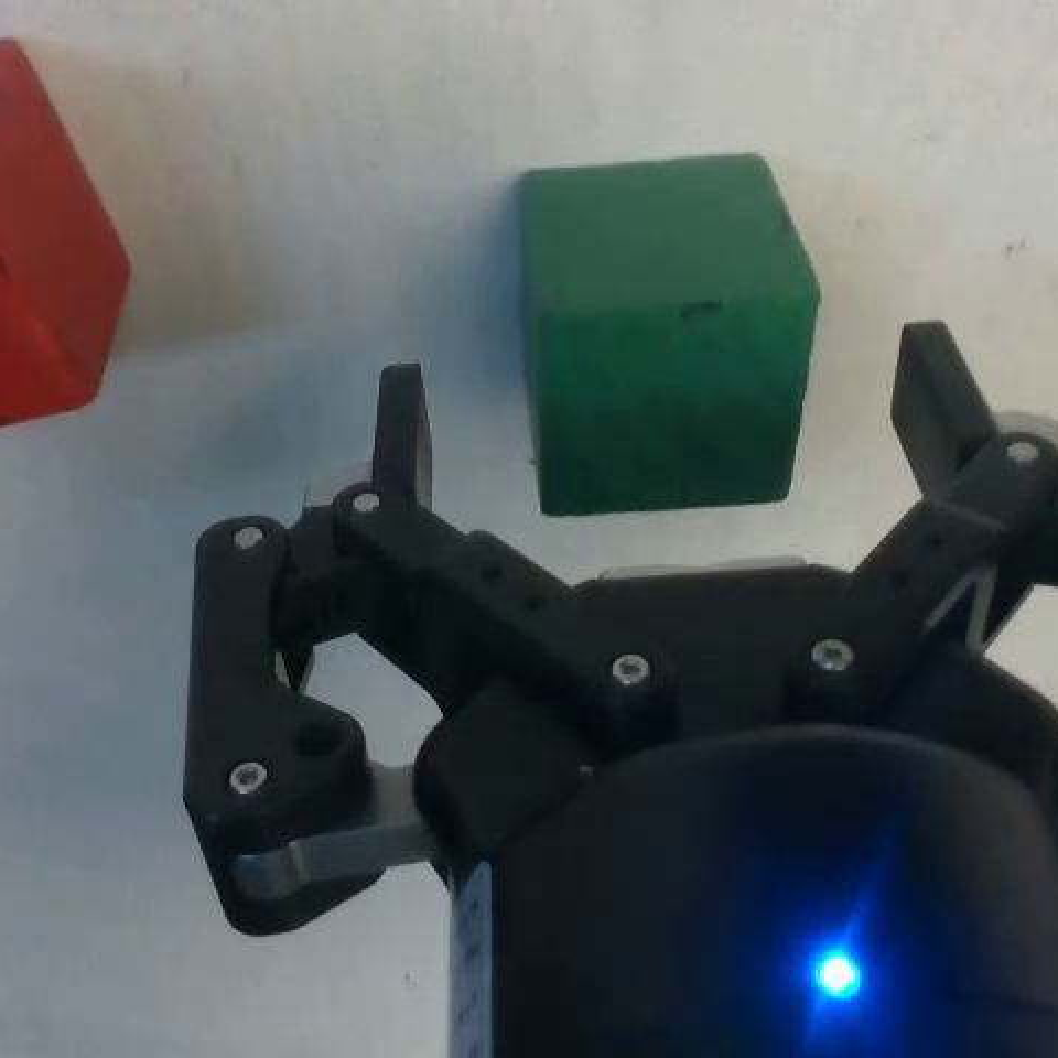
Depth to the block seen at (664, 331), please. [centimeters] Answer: 23.3 centimeters.
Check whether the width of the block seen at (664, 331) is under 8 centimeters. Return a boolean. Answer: True
